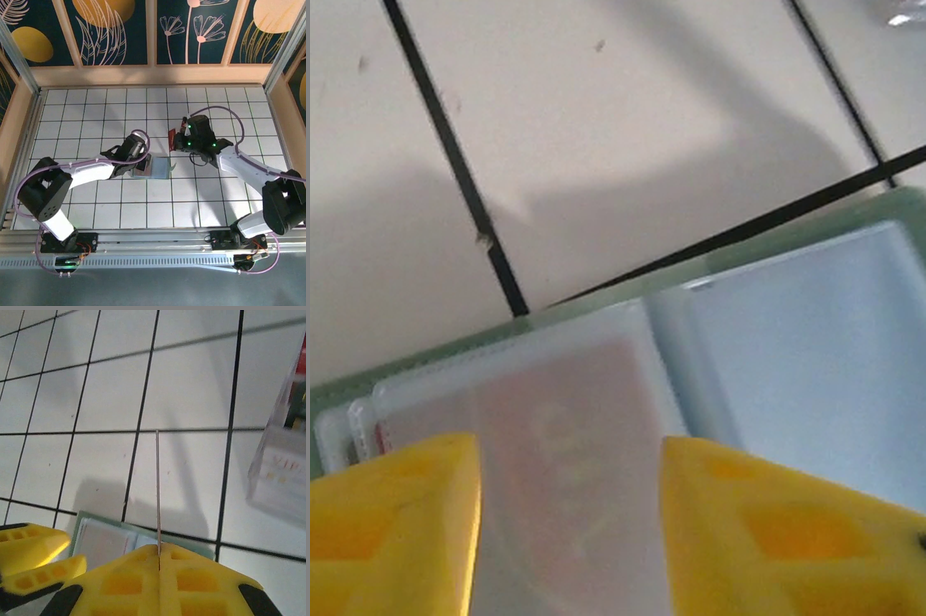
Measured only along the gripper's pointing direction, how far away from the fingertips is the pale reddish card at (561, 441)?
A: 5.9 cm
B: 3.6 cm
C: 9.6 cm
B

